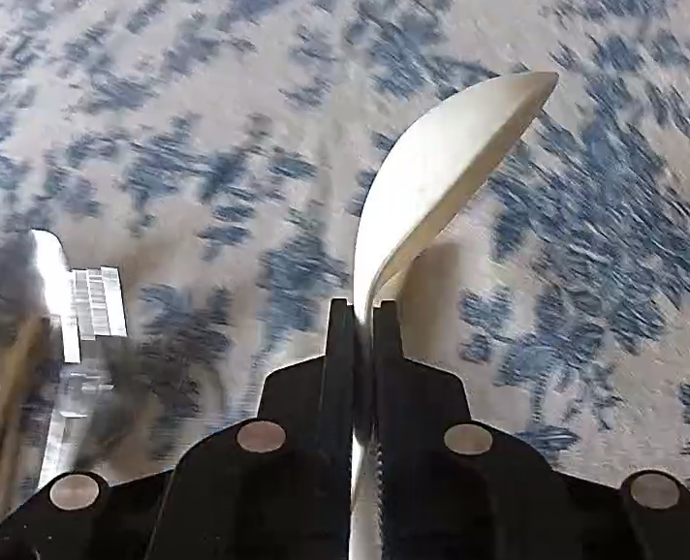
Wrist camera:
**What's the z-distance of the point at [349, 30] from the camera? Give it in m. Answer in JSON.**
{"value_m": 0.237}

**How far off is the point at [338, 243] from whoever took this picture? Give it in m. Answer in JSON.**
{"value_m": 0.186}

**Estimate how far from the lens the point at [615, 455] is. Give it in m. Answer in JSON.**
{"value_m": 0.131}

**What's the extra depth of the point at [224, 71] beyond the point at [483, 324]? Give it in m. Answer in JSON.**
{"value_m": 0.089}

**Let me know the depth of the point at [169, 232]. Give it in m. Answer in JSON.**
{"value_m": 0.209}

